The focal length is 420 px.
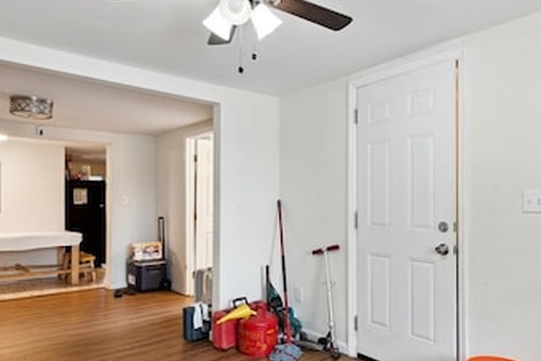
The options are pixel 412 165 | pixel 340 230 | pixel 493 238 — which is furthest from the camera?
pixel 340 230

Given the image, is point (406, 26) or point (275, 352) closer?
point (406, 26)

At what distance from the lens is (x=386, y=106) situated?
3.03 meters

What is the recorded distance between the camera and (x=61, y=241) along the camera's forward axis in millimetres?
6058

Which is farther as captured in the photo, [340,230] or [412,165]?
[340,230]

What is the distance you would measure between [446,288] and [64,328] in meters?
3.54

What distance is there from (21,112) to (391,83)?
11.4 feet

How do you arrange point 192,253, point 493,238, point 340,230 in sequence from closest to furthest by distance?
point 493,238 < point 340,230 < point 192,253

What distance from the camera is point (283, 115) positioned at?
4.04 metres

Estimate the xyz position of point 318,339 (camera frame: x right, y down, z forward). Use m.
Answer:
(0.41, 1.35, 3.44)

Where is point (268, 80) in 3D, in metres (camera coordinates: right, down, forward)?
(0.00, -0.83, 3.56)

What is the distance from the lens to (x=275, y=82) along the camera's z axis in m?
3.61

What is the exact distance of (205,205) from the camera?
5.60 metres

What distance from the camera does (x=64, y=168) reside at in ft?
23.9

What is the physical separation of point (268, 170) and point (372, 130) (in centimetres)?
121

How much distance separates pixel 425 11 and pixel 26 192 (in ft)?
22.2

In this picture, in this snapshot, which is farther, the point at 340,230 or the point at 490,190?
the point at 340,230

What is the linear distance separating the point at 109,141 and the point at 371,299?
4.46 m

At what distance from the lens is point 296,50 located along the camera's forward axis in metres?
2.85

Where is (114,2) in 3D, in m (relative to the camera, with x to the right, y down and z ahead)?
(-0.80, -0.91, 2.26)

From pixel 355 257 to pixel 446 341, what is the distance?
36.2 inches

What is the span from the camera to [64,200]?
24.0 ft

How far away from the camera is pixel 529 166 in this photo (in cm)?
223
